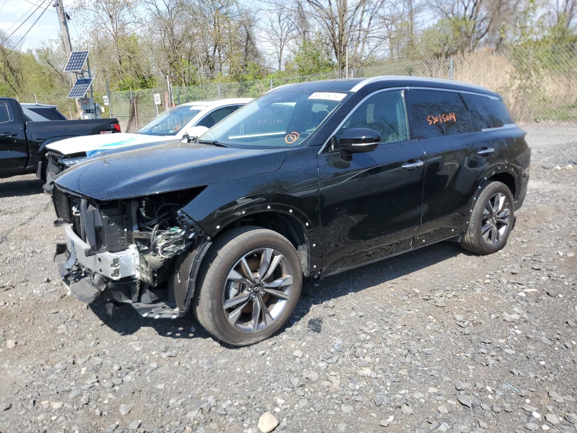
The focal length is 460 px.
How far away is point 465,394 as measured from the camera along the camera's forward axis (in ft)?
9.42

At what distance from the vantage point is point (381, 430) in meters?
2.59

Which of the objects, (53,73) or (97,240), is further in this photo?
(53,73)

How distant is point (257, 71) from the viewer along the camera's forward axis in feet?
85.8

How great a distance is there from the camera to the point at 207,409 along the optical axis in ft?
9.11

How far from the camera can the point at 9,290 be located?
4.38 meters

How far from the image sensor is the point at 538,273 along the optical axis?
15.2 ft

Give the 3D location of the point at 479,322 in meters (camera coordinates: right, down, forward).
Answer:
(1.54, 0.85, 3.73)

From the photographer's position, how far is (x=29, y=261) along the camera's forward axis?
5.10 meters

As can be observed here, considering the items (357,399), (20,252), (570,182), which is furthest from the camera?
(570,182)

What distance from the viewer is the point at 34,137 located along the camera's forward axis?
8.83 metres

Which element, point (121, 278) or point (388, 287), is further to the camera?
point (388, 287)

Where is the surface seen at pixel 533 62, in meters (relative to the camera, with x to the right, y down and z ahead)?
(6.90, -4.34, 13.05)

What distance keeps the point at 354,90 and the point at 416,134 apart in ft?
2.52

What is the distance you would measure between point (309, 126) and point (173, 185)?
52.4 inches

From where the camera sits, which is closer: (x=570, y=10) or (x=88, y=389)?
(x=88, y=389)

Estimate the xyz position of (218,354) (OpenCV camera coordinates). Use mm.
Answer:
(-504, 997, 3361)

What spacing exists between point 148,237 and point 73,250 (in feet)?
2.97

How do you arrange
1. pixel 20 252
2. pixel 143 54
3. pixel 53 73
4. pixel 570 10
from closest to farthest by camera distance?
pixel 20 252 < pixel 570 10 < pixel 143 54 < pixel 53 73

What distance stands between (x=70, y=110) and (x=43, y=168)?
2634 cm

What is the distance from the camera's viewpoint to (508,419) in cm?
266

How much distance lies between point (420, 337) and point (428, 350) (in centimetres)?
19

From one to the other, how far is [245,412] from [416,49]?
21.7 m
